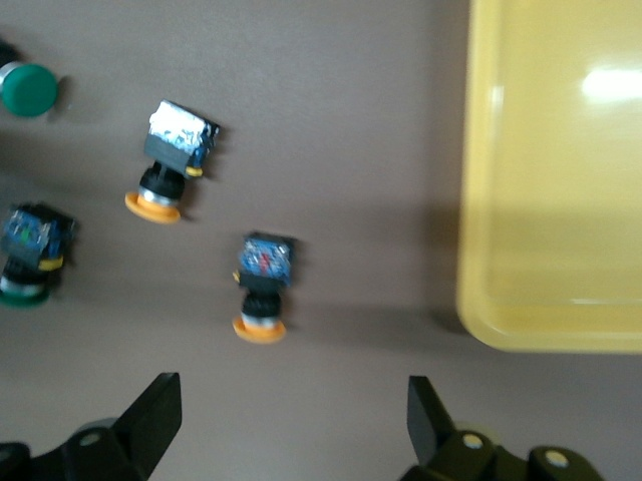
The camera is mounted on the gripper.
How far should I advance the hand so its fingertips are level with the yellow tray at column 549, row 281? 12.2 cm.
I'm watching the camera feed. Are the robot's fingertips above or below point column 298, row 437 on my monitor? Above.
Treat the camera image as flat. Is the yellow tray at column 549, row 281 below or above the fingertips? Above.
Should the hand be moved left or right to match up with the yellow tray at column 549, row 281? Right.
